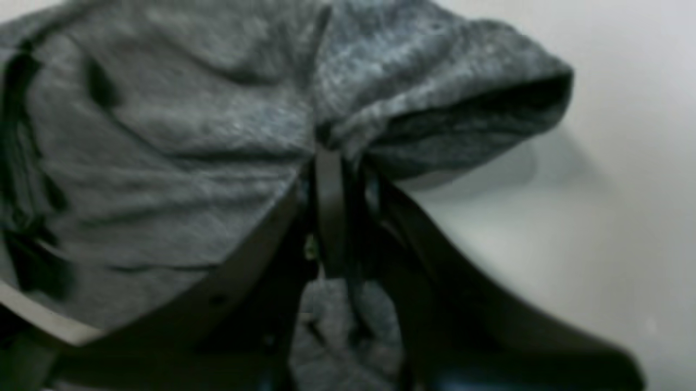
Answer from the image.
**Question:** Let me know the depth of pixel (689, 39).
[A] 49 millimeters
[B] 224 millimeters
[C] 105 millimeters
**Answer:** C

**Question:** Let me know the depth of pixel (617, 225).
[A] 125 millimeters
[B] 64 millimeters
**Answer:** A

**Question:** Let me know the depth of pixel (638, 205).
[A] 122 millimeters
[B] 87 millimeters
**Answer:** A

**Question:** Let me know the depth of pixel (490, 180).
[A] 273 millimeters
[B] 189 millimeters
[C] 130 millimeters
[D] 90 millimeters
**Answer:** C

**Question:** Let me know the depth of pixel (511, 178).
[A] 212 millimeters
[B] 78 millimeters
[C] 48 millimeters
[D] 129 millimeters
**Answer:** D

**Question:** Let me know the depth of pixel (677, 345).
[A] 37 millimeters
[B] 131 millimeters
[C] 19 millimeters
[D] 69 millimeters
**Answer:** B

